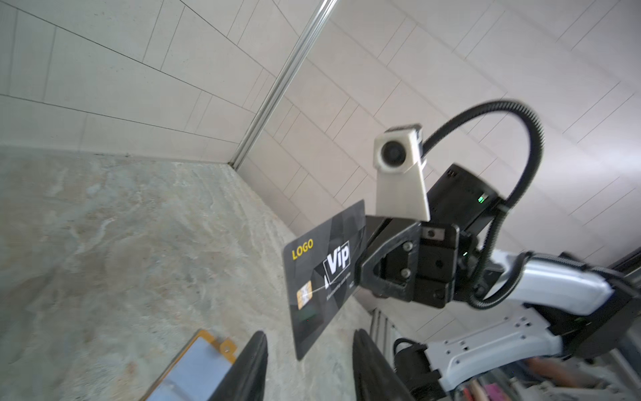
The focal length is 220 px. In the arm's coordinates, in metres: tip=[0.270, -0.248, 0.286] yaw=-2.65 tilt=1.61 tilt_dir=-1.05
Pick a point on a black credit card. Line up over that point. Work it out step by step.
Black credit card: pixel (325, 274)
Spot straight below the gripper: below the picture
Error right in the picture ≈ 0.004 m
Error up in the picture ≈ 0.034 m
Picture right, in the arm's axes = (cos(yaw), sin(yaw)) = (cos(-2.65), sin(-2.65)) = (-0.882, -0.472)
Picture up, in the arm's axes = (-sin(yaw), cos(yaw)) = (0.472, -0.882)
Move = error right * picture right + error up * picture up = 0.004 * (-0.882, -0.472) + 0.034 * (0.472, -0.882) = (0.013, -0.032) m
Goal = tip + move = (0.270, -0.248) + (0.013, -0.032) = (0.283, -0.280) m
Distance to move = sqrt(0.013^2 + (-0.032)^2) = 0.035 m
Lined up already (within 0.02 m)? 0.035 >= 0.02, so no
